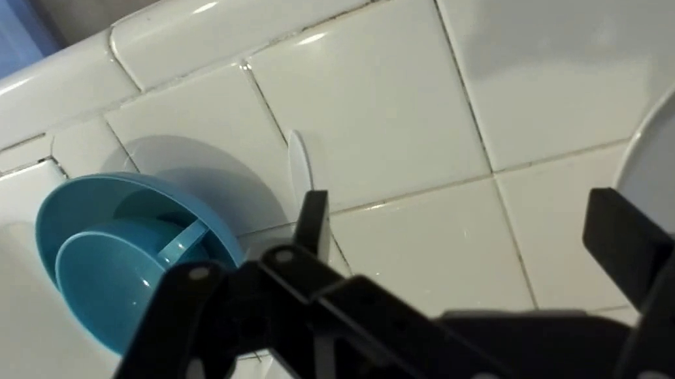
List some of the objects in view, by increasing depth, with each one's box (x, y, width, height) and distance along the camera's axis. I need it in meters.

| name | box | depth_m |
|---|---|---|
| blue bowl | [35, 173, 210, 181] | 0.325 |
| blue cup | [55, 218, 153, 136] | 0.337 |

